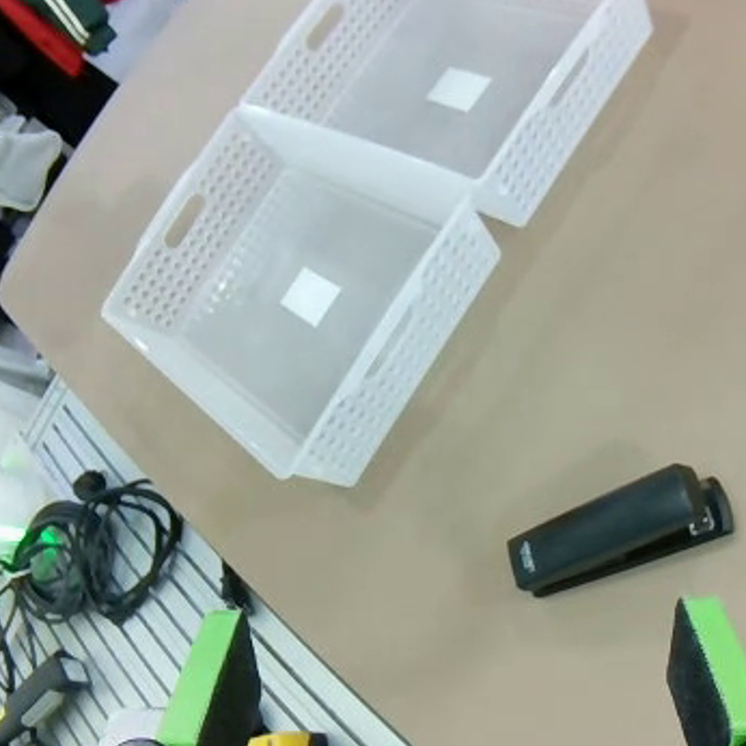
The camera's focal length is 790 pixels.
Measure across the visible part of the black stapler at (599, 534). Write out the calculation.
True size ≈ 12.1 cm
Edges: (512, 565), (724, 491)
Size in the image = √((724 − 512)² + (565 − 491)²) = 225 px
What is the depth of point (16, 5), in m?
1.424
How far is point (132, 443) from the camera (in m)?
0.662
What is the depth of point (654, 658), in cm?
39.8
